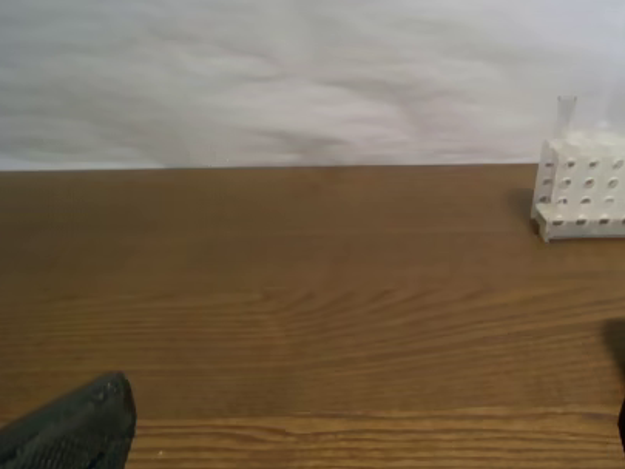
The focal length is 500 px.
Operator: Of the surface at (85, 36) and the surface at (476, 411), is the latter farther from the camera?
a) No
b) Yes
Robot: a) No
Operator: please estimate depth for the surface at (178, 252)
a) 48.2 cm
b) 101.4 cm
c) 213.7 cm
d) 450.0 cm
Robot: a) 48.2 cm
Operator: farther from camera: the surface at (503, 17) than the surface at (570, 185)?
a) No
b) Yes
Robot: b) Yes
